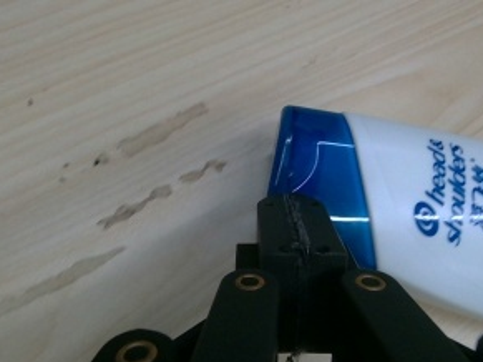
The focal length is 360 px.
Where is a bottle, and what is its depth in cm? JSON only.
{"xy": [468, 215], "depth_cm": 11.5}
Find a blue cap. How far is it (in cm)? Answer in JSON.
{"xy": [316, 163], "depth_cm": 10.3}
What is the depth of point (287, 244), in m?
0.081
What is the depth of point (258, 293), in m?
0.068
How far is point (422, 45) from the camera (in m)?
0.173
